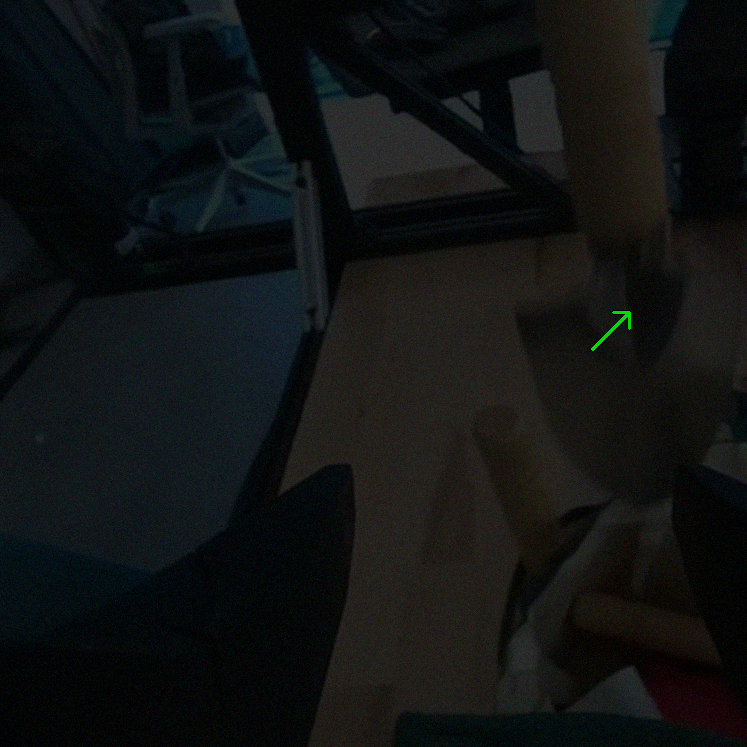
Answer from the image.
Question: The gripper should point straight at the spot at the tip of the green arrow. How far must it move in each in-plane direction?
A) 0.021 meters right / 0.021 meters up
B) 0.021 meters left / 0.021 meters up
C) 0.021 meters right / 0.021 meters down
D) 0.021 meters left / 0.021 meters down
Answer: A

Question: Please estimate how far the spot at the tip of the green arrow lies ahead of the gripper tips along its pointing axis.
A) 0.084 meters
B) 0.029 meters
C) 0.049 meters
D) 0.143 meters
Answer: B

